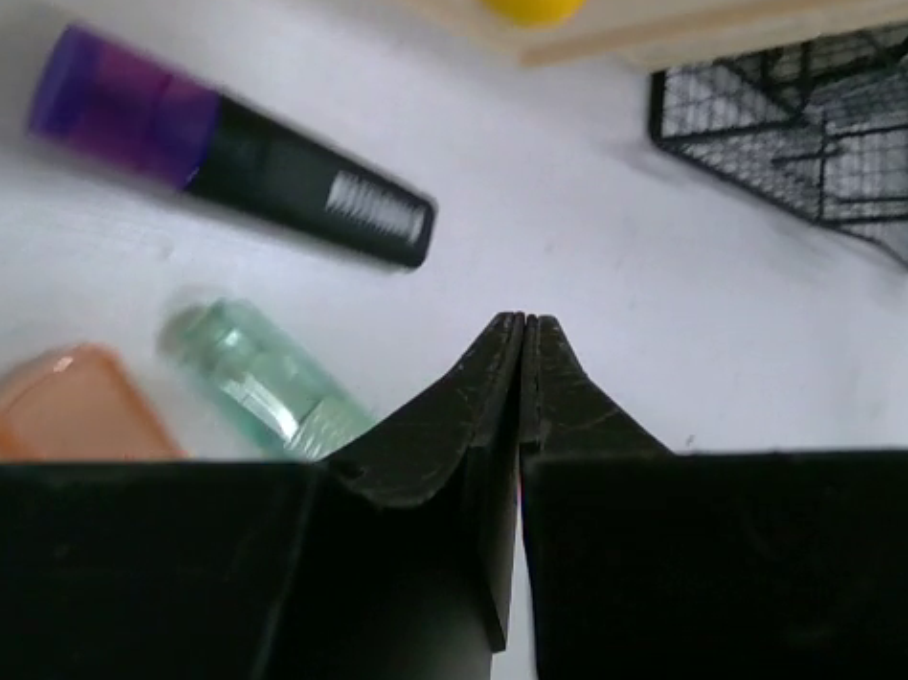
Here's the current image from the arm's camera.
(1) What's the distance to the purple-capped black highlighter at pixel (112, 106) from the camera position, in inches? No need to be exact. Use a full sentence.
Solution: From the viewpoint of this photo, the purple-capped black highlighter at pixel (112, 106) is 6 in away.
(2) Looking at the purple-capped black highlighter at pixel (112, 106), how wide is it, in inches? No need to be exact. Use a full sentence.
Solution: The width across the purple-capped black highlighter at pixel (112, 106) works out to 1 in.
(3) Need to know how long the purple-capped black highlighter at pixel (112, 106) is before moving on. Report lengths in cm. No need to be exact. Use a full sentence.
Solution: At full length, the purple-capped black highlighter at pixel (112, 106) measures close to 10 cm.
